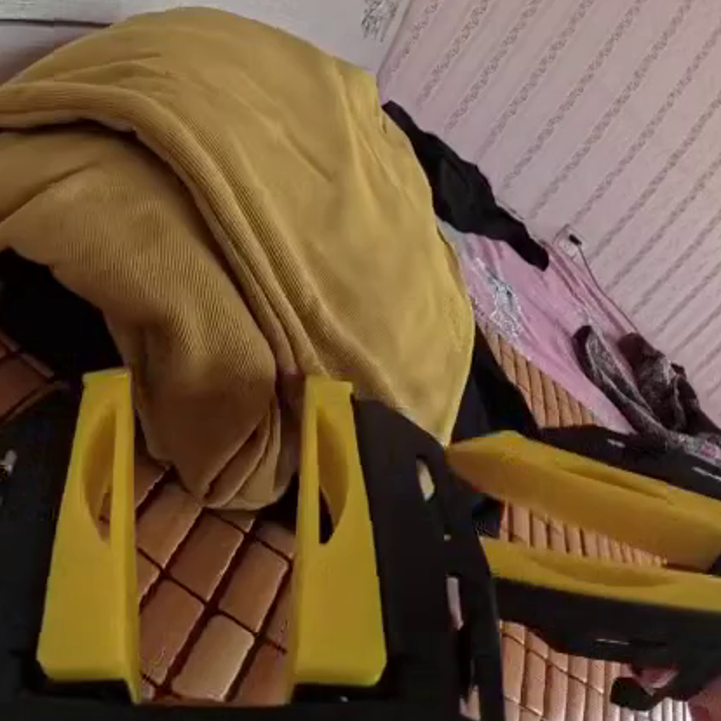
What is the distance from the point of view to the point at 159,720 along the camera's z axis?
0.146ft

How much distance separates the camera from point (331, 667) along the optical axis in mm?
62

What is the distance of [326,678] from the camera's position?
6.1cm

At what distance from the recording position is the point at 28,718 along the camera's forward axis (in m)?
0.039
